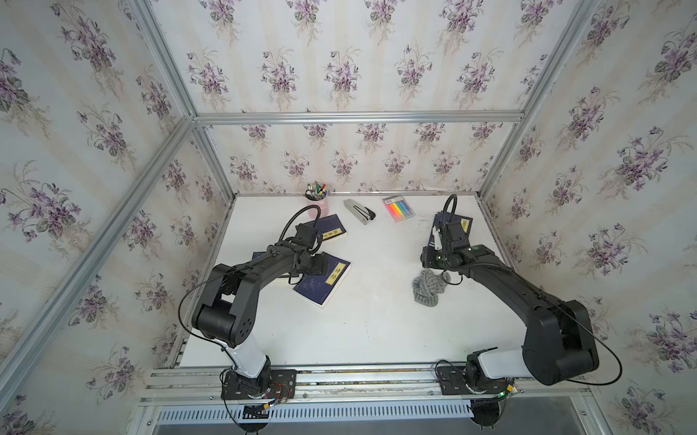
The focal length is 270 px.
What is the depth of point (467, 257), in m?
0.617
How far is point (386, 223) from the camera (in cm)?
114.3
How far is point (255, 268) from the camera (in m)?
0.537
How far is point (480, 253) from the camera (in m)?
0.627
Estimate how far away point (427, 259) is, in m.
0.803
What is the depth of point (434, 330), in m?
0.846
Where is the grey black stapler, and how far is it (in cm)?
(363, 217), 112.1 cm
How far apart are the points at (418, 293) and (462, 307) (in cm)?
17.0
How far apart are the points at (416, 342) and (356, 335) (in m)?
0.189
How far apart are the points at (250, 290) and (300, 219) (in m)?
0.322
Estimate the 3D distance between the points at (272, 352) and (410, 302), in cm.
48.3
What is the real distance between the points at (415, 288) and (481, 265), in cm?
36.5
